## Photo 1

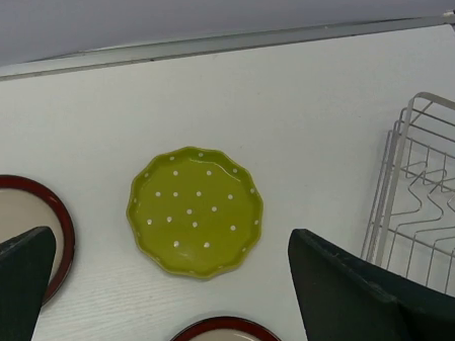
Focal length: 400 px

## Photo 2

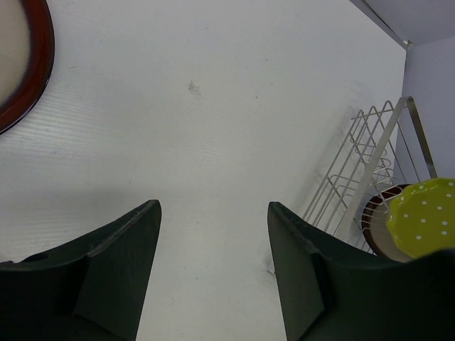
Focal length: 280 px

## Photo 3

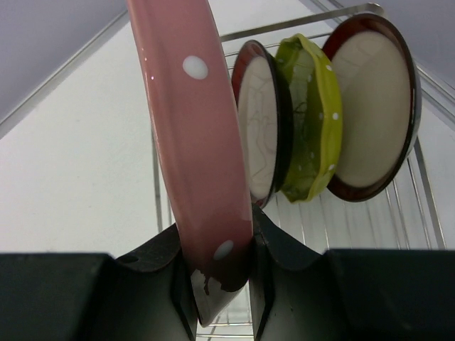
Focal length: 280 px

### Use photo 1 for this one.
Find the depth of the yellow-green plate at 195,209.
About 57.6 centimetres.

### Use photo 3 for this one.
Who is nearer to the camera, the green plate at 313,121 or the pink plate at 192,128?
The pink plate.

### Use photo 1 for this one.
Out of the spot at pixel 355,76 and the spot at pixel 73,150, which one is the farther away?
The spot at pixel 355,76.

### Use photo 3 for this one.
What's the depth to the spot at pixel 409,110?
About 23.1 centimetres.

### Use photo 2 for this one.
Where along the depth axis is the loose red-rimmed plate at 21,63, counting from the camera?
About 23.1 centimetres.

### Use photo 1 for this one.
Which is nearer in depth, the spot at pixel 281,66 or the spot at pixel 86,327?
The spot at pixel 86,327.

